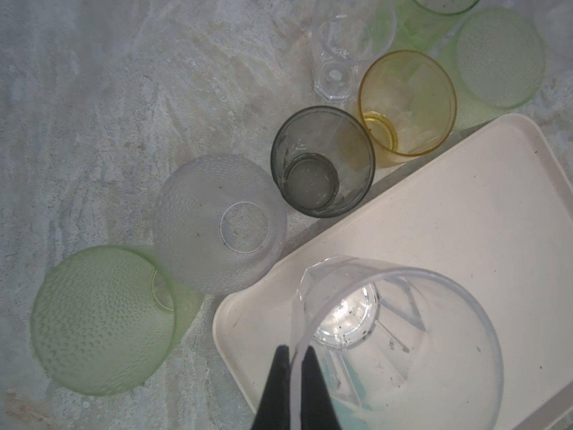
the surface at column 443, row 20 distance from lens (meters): 0.177
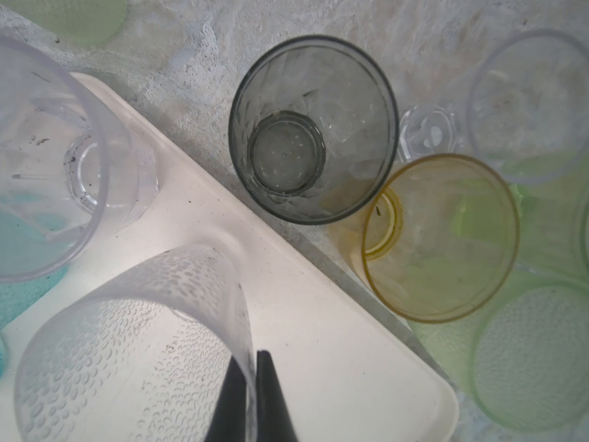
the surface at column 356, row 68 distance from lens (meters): 0.118
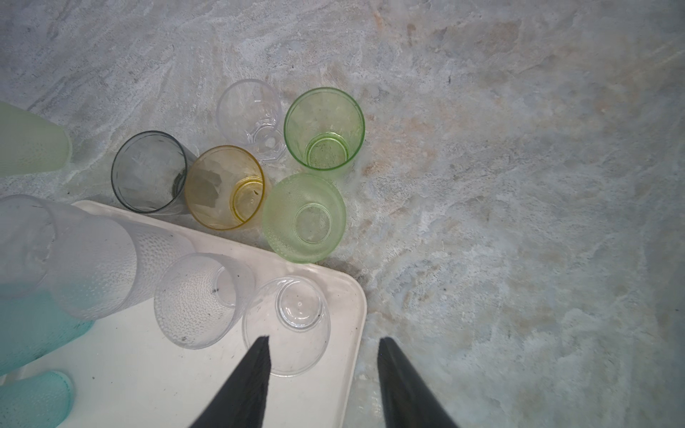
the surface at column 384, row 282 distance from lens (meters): 0.275
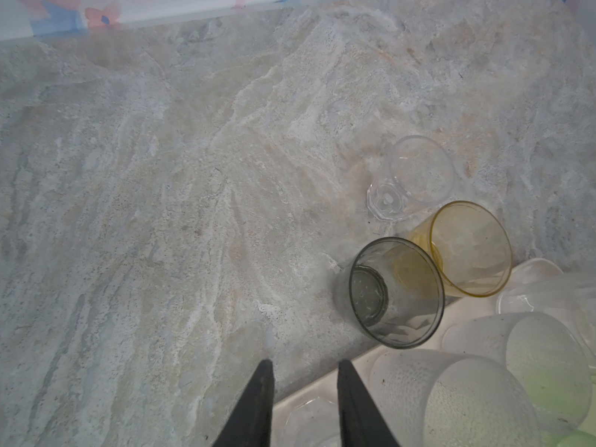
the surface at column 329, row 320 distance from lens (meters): 0.243
